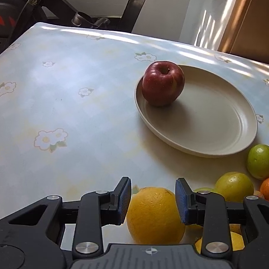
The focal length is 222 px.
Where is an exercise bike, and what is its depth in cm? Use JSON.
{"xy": [44, 4], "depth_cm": 70.3}
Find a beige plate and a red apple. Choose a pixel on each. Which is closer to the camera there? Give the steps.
Beige plate: at (214, 119), depth ≈ 34.2 cm
Red apple: at (163, 83), depth ≈ 29.8 cm
Compare the depths: 29.8 < 34.2
Closer to the camera: red apple
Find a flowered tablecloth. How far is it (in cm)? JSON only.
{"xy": [53, 108], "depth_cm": 30.2}
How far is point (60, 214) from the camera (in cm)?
8.5
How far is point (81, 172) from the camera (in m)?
0.245
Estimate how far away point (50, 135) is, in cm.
27.0
